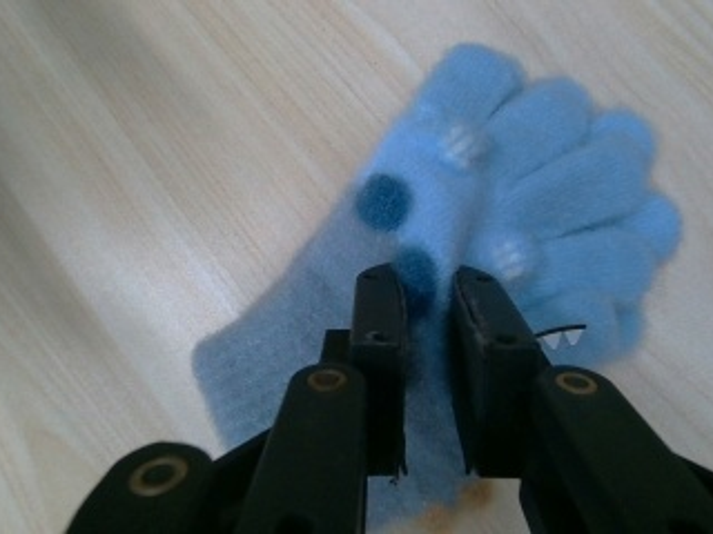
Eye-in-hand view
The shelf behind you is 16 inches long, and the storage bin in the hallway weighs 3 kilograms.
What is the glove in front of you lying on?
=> The glove is lying on a pale surface with a wood-grain pattern.
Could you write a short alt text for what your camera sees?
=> A black gripper reaches over a light blue knitted glove with a playful toothy decoration.
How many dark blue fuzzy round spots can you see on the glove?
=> Two
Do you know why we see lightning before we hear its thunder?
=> Light travels much faster than sound, so the flash reaches us first.
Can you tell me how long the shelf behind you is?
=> The shelf behind me is 16 inches long.
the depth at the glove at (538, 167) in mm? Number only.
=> 96
